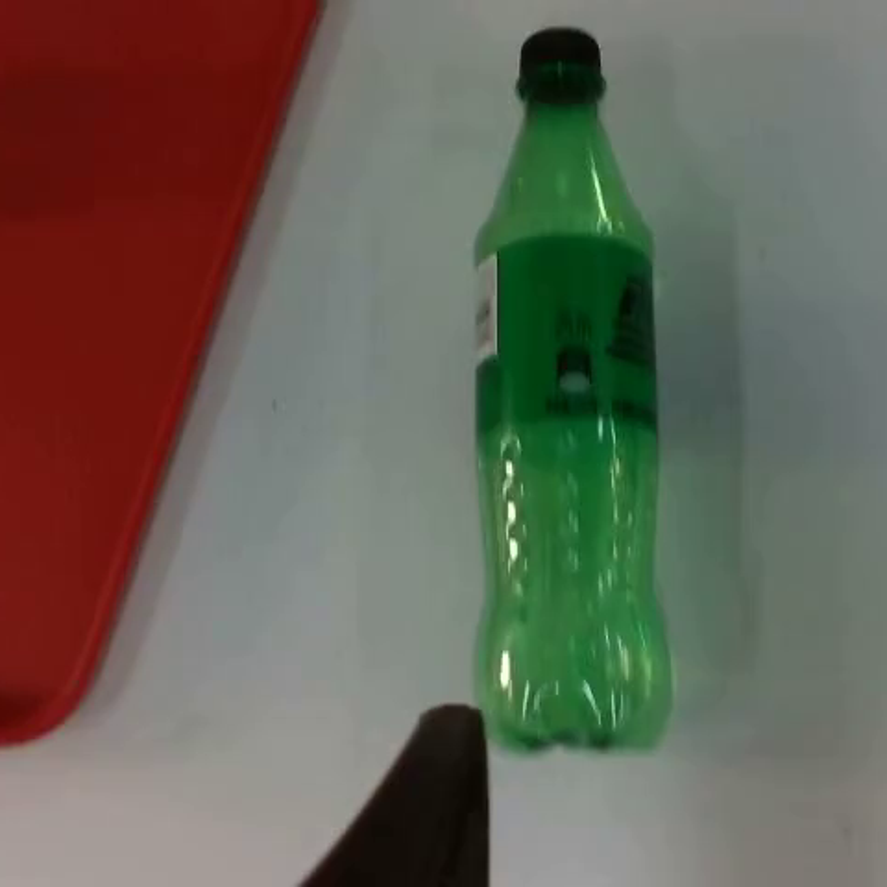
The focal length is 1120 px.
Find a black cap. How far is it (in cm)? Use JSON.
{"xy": [560, 56], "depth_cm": 39.5}
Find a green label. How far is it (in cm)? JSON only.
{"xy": [564, 313], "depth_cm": 35.1}
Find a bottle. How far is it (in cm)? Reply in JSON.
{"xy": [571, 651], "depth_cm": 33.1}
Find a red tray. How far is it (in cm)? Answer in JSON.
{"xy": [113, 124], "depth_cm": 44.9}
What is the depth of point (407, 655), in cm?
39.1
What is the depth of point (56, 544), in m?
0.410
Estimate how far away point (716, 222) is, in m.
0.417
